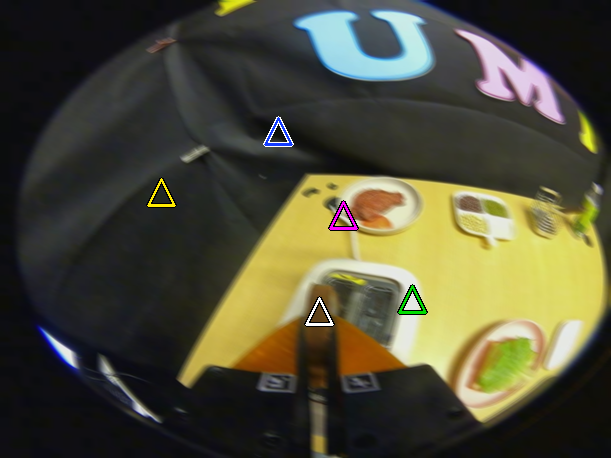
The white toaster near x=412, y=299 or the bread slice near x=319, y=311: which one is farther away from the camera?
the white toaster
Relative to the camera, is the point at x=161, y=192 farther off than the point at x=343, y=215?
yes
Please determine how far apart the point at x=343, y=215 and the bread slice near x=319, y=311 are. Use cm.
37.2 cm
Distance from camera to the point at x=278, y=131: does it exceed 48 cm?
yes
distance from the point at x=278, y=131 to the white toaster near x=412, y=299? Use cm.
66.5 cm
